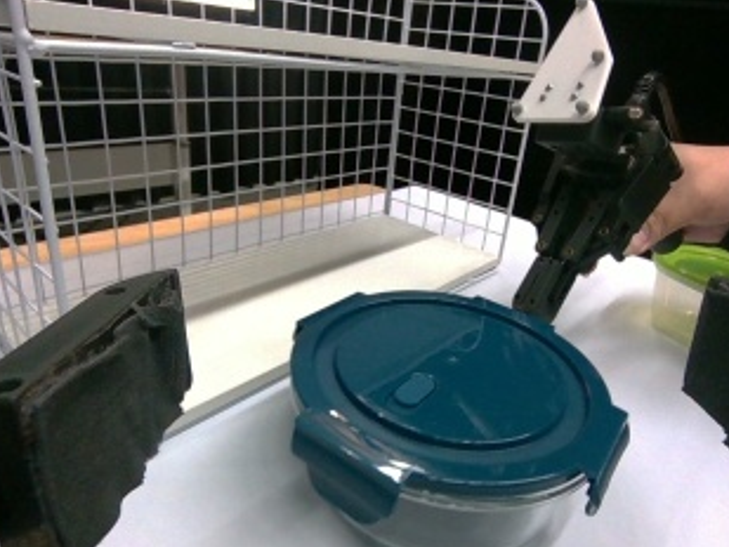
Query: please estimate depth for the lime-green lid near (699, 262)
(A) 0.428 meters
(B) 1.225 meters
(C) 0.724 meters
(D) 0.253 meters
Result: A
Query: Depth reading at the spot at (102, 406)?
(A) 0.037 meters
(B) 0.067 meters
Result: B
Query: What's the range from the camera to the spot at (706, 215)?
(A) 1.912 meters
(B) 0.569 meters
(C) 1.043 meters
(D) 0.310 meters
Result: D
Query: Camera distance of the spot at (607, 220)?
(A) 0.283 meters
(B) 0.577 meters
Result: A
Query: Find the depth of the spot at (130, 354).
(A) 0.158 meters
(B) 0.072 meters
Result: B
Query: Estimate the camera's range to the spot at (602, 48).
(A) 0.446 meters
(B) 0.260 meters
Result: B
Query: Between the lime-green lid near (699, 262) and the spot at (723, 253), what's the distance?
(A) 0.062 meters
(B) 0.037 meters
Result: B
